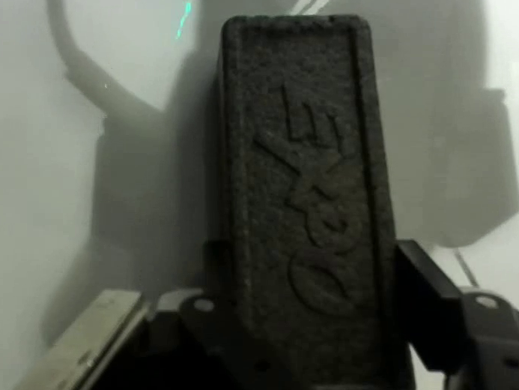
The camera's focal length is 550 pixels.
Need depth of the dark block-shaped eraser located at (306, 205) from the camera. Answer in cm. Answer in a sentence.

Seen from the camera, the dark block-shaped eraser located at (306, 205) lies at a depth of 15.7 centimetres.

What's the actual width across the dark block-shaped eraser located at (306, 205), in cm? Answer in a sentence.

In reality, the dark block-shaped eraser located at (306, 205) is 4.8 centimetres wide.

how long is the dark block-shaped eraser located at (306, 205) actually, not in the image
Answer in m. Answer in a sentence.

The actual length of the dark block-shaped eraser located at (306, 205) is close to 0.112 metres.

